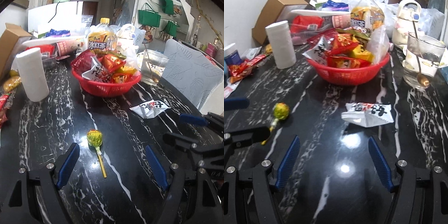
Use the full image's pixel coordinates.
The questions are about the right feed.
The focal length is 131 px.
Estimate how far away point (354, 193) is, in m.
0.125
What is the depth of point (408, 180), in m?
0.057
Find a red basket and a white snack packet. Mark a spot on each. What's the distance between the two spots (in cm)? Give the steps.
Red basket: at (350, 76), depth ≈ 22.3 cm
White snack packet: at (368, 113), depth ≈ 17.9 cm
Gap in the image plane ≈ 6.4 cm
Depth gap = 22.3 - 17.9 = 4.4 cm
Distance = √(gap in the image plane² + depth gap²) = √(6.4² + 4.4²) = 7.8 cm
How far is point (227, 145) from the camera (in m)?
0.074
